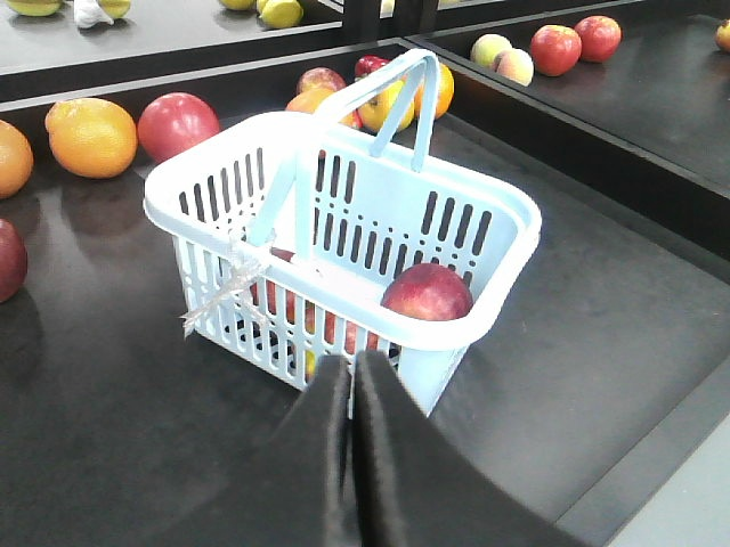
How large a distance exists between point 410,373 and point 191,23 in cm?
98.9

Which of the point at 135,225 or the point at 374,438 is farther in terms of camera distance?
the point at 135,225

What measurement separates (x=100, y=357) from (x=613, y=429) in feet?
1.40

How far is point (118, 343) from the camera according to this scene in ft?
1.59

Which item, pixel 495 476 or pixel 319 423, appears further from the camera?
pixel 495 476

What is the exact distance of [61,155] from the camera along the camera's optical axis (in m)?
0.63

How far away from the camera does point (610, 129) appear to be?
76.3 cm

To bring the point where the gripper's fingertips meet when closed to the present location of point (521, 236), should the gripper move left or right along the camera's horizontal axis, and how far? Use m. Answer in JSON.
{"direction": "right", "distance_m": 0.124}

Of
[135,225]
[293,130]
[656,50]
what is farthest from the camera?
[656,50]

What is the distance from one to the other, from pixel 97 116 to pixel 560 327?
1.783ft

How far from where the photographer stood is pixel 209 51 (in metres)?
0.87

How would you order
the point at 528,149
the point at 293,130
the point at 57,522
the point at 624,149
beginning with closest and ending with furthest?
the point at 57,522, the point at 293,130, the point at 624,149, the point at 528,149

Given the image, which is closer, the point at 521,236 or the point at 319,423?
the point at 319,423

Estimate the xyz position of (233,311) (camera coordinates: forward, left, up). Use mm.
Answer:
(427, 91, -45)

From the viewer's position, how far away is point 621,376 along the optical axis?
51.0 centimetres

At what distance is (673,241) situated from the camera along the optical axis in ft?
2.25

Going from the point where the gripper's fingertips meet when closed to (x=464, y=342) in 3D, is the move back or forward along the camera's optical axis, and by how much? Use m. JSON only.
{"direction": "forward", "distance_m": 0.211}

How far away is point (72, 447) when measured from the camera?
0.41 metres

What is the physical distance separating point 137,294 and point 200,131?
0.727 ft

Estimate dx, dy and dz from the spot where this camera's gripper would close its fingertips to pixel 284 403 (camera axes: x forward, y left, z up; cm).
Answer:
(33.1, 5.5, -9.2)

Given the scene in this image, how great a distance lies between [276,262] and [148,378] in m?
0.18

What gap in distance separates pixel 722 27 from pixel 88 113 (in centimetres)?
136.8

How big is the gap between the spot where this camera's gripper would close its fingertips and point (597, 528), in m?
0.32

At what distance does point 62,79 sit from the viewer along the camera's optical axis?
76.0cm

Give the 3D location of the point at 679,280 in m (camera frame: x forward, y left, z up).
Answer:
(0.625, -0.359, -0.031)

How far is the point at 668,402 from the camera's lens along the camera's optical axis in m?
0.49

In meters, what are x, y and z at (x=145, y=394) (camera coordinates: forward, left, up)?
(0.448, 0.164, -0.113)
